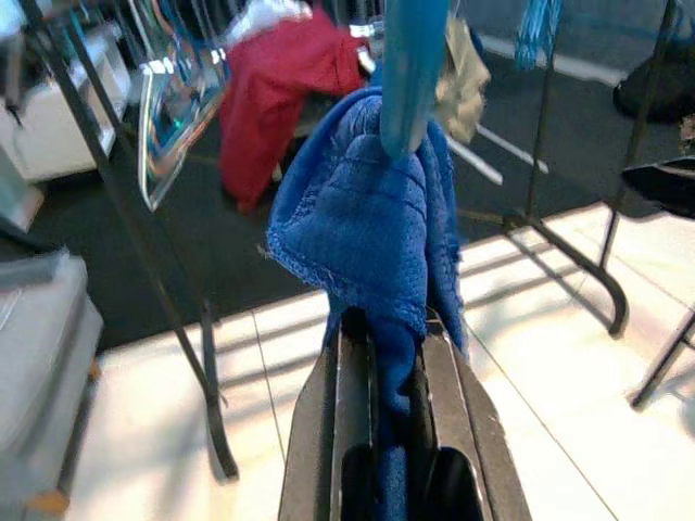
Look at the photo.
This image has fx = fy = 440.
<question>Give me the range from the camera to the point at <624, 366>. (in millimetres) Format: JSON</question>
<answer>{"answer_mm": 943}</answer>
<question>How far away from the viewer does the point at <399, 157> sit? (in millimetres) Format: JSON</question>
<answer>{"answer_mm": 96}</answer>
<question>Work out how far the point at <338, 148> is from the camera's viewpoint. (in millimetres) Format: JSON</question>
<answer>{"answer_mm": 114}</answer>
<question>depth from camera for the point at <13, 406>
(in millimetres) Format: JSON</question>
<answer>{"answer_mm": 737}</answer>
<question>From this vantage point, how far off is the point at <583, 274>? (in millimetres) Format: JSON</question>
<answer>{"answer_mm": 1172}</answer>
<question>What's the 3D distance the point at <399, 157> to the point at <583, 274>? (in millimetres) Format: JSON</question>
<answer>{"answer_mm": 1240}</answer>
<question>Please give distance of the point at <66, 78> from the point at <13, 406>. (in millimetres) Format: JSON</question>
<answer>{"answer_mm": 545}</answer>
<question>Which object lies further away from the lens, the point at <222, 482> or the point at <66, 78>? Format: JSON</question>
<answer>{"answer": "point at <222, 482>"}</answer>
